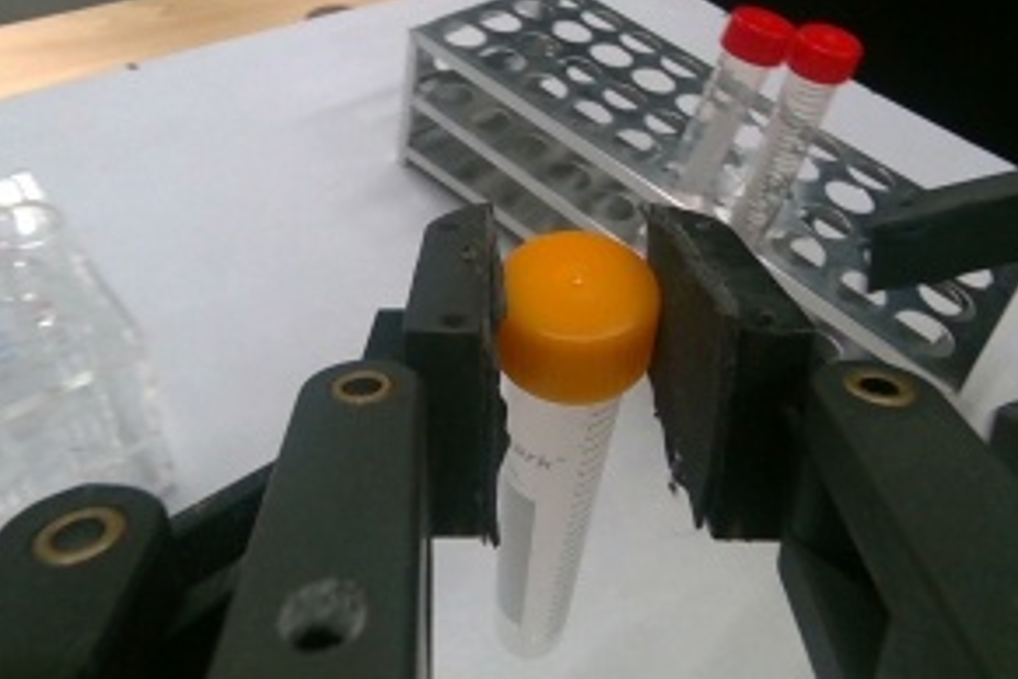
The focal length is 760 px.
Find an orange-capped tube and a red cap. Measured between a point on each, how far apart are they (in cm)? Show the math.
Orange-capped tube: at (578, 327), depth ≈ 9.7 cm
Red cap: at (823, 57), depth ≈ 23.5 cm
Offset across the image ≈ 11.6 cm
Depth offset = 23.5 − 9.7 = 13.8 cm
Straight-line distance = √(offset across the image² + depth offset²) = √(11.6² + 13.8²) = 18.0 cm
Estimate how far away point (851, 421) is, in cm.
6.6
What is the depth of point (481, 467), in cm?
8.0
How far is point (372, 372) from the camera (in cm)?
7.4
